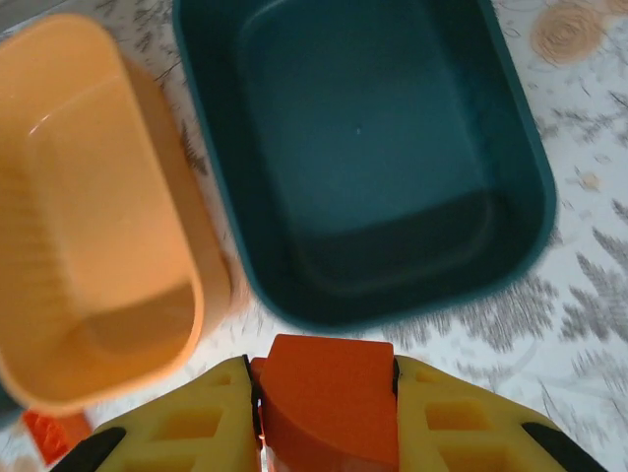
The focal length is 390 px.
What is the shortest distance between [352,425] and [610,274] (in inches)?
9.50

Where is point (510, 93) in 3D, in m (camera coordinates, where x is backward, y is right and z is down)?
(-0.185, 0.096, -0.070)

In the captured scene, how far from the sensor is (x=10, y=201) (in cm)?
29.9

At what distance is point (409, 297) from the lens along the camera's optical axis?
229mm

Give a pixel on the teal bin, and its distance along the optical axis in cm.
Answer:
(373,167), 25.9 cm

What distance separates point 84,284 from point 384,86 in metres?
0.279

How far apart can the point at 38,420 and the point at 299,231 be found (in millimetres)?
257

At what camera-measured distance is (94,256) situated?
31.1 cm

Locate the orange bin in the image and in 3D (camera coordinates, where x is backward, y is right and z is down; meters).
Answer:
[88,196], at (-0.313, -0.185, -0.032)

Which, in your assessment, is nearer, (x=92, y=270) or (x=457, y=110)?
(x=457, y=110)

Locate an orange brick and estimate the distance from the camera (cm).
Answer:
(329, 413), 6.7 cm

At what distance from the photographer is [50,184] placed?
318 millimetres

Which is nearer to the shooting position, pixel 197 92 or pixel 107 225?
pixel 197 92

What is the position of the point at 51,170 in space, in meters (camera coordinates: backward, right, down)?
(-0.318, -0.219, -0.054)

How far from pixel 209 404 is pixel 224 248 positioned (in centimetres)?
22.5

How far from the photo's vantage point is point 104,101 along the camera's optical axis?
30.7 centimetres

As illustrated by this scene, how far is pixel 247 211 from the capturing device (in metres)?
0.233

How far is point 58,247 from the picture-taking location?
0.315m

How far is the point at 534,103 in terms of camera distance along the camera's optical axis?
9.46 inches

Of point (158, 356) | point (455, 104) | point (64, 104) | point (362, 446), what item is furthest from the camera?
point (64, 104)
